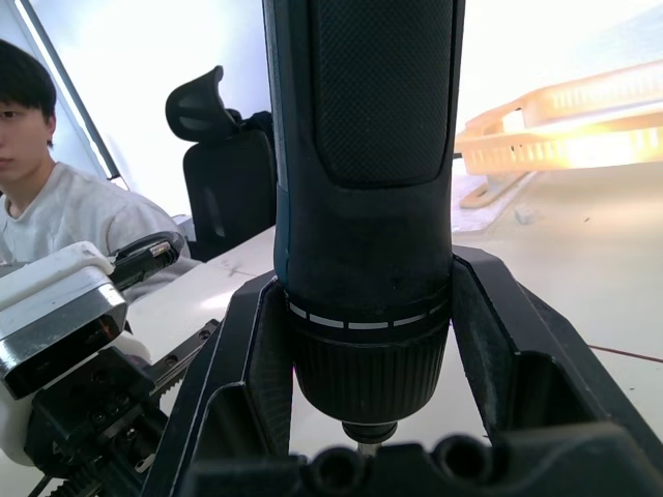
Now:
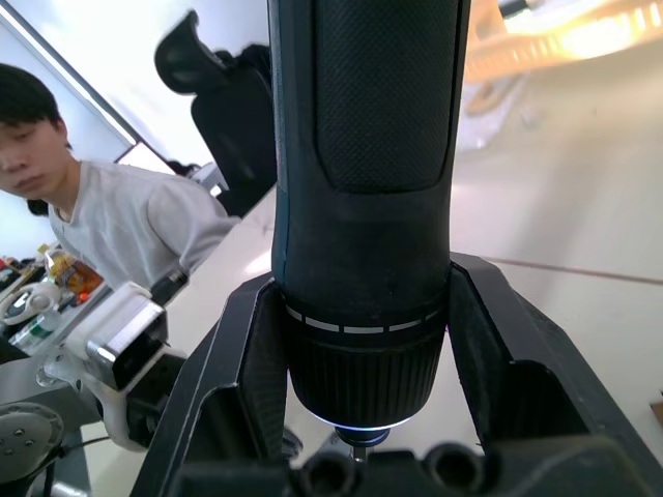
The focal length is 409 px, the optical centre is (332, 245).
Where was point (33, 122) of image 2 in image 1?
[26, 107]
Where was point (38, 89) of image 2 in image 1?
[44, 80]
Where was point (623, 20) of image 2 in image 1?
[622, 138]
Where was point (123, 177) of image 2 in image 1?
[98, 187]
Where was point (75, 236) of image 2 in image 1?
[15, 236]
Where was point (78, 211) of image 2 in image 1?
[32, 210]
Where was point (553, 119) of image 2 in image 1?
[546, 222]
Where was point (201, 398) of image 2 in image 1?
on the gripper
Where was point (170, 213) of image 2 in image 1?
[132, 237]
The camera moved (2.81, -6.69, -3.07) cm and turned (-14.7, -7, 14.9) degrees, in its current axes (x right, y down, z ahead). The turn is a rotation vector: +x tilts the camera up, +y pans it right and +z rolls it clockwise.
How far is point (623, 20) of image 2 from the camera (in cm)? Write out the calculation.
Match in image 1: (622, 138)
Lens distortion: small
With the camera's turn undone = (622, 138) rotated by (14.7, 7, -14.9) degrees = (692, -106)
Disparity in y = -106 - 20 = -126 px
Pixels from centre = -106 - 245 = -351 px
Depth = (focal length · move down - pixels from centre · move ahead) / disparity = (409 · (-6.69) - (-351) · (-3.07)) / (-126) = (-2736.21 - 1077.57) / (-126) = -3813.78 / (-126) = 30.3 cm
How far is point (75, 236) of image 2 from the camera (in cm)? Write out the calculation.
Match in image 1: (15, 236)
Lens distortion: small
With the camera's turn undone = (15, 236) rotated by (14.7, 7, -14.9) degrees = (79, 206)
Disparity in y = 206 - 236 = -30 px
Pixels from centre = 206 - 245 = -39 px
Depth = (focal length · move down - pixels from centre · move ahead) / disparity = (409 · (-6.69) - (-39) · (-3.07)) / (-30) = (-2736.21 - 119.73) / (-30) = -2855.94 / (-30) = 95.2 cm
